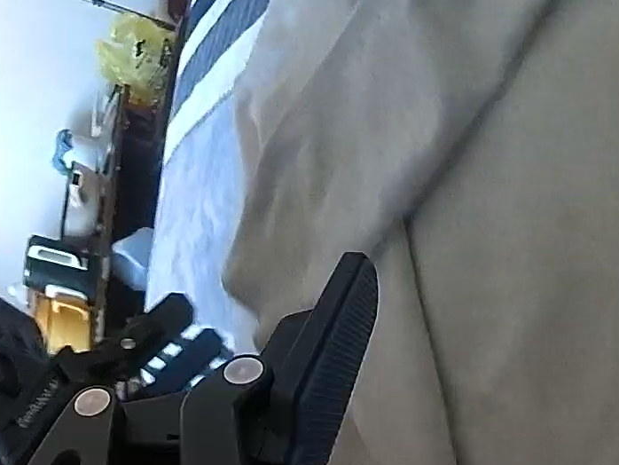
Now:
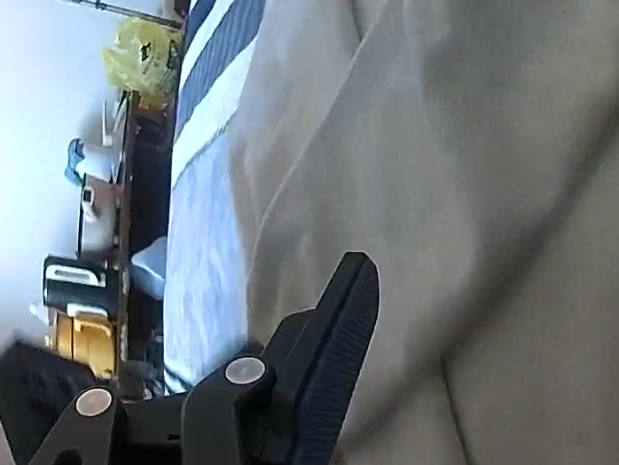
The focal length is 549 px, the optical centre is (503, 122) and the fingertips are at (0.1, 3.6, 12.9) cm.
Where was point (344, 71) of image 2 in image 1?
[343, 24]
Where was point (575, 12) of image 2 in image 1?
out of view
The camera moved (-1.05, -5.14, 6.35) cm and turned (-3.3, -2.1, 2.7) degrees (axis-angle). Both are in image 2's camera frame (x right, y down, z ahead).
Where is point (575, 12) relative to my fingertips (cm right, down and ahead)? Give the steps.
Match in image 1: out of view, so can't triangulate
Estimated depth ≈ 15.7 cm
Right of the camera = (x − centre x) × depth ÷ focal length = (575 − 503) × 15.7 ÷ 549 = 2.1 cm
Down from the camera = (y − centre y) × depth ÷ focal length = (12 − 122) × 15.7 ÷ 549 = -3.1 cm
From the fingertips = (right, down, depth) − fingertips = (2.1, -3.1, 15.7) − (0.1, 3.6, 12.9) = (2.0, -6.7, 2.8) cm
Between the fingers? no
